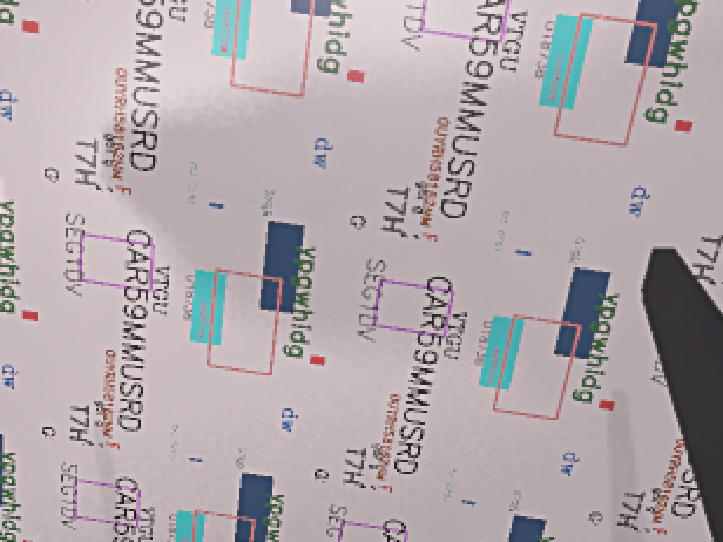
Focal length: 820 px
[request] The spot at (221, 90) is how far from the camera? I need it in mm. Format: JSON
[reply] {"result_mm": 137}
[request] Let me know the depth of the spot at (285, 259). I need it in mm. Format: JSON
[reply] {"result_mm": 150}
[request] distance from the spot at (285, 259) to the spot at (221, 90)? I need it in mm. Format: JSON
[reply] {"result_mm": 33}
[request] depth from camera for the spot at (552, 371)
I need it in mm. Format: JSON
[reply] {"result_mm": 156}
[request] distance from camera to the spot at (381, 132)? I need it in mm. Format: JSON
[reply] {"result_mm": 138}
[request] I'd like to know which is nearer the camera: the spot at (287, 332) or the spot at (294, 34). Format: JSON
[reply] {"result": "spot at (294, 34)"}
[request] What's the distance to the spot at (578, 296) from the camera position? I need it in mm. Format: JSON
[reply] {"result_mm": 149}
